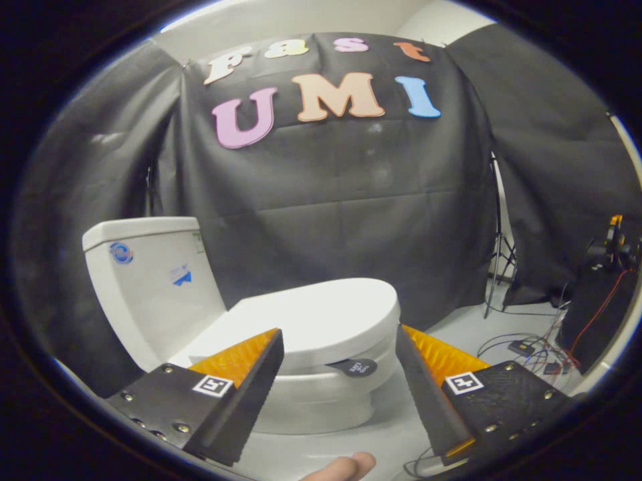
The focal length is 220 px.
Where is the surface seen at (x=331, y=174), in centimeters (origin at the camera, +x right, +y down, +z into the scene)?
(3.6, -29.4, 81.0)

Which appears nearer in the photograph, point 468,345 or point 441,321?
point 468,345

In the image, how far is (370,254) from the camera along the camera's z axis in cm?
81.5

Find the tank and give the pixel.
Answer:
(150, 286)

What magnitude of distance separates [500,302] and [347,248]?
1.004 metres

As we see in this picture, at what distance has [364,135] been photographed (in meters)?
0.783

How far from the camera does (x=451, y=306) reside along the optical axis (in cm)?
88.5

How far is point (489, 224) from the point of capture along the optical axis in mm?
818

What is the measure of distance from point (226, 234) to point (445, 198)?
35.91 inches

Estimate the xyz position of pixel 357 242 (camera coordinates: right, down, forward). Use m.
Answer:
(0.137, 0.007, 0.818)

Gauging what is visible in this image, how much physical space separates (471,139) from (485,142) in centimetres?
10.1

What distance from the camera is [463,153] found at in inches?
28.86

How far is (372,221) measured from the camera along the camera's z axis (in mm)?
811

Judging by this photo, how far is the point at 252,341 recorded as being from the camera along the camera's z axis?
11.9 centimetres

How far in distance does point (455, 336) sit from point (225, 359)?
992 mm

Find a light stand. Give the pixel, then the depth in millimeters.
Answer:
[499,240], 879 millimeters

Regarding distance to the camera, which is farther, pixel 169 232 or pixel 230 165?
pixel 230 165

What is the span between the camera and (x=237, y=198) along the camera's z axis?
83.6 centimetres

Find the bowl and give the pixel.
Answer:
[317,400]

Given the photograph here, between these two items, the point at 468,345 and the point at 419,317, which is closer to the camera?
the point at 468,345
